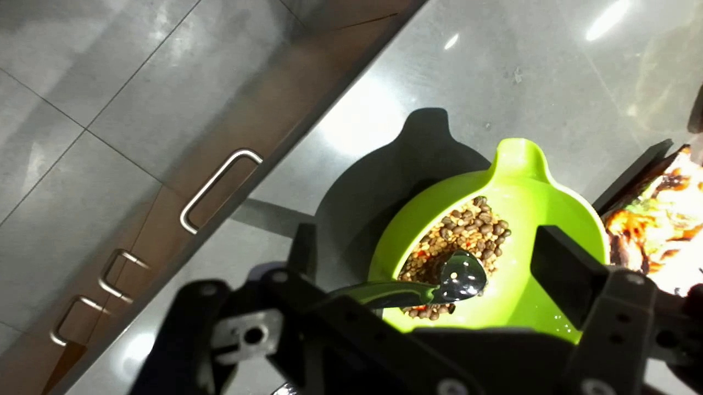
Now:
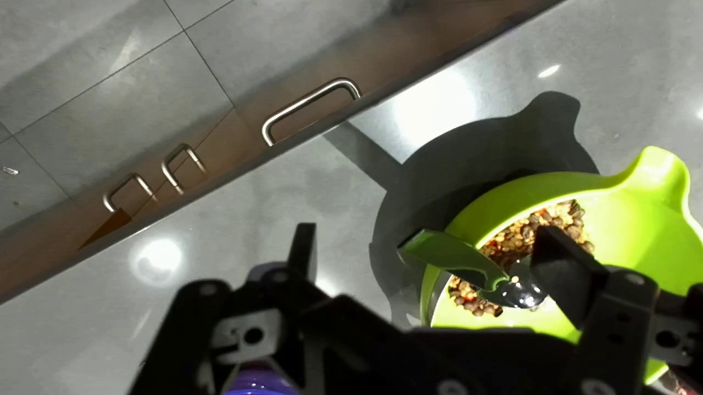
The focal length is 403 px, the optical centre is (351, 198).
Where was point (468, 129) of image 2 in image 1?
[362, 162]
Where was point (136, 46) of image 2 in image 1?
[41, 160]
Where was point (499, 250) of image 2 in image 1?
[430, 256]
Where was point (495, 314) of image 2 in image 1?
[449, 311]
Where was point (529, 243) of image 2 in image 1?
[453, 241]
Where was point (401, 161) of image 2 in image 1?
[312, 213]
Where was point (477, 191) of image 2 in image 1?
[390, 213]
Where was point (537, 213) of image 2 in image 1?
[448, 215]
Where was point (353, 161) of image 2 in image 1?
[267, 229]
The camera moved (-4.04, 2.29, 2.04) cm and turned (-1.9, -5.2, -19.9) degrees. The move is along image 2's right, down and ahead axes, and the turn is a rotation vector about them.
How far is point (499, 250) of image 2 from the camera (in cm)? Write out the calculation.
Same point in image 1: (430, 256)
Lens distortion: small
Corrected for the turn = (430, 256) rotated by (1.9, 5.2, 19.9) degrees = (445, 274)
Disparity in x = 445 − 499 = -54 px
Pixels from centre = 445 − 351 = 94 px
Depth = (focal length × move right − pixels from centre × move ahead) / disparity = (403 × (-4.04) − 94 × 2.04) / (-54) = (-1628.12 − 191.76) / (-54) = -1819.88 / (-54) = 33.7 cm
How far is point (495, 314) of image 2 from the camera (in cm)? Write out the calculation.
Same point in image 1: (449, 311)
Lens distortion: small
Corrected for the turn = (449, 311) rotated by (1.9, 5.2, 19.9) degrees = (444, 332)
Disparity in x = 444 − 495 = -51 px
Pixels from centre = 444 − 351 = 93 px
Depth = (focal length × move right − pixels from centre × move ahead) / disparity = (403 × (-4.04) − 93 × 2.04) / (-51) = (-1628.12 − 189.72) / (-51) = -1817.84 / (-51) = 35.6 cm
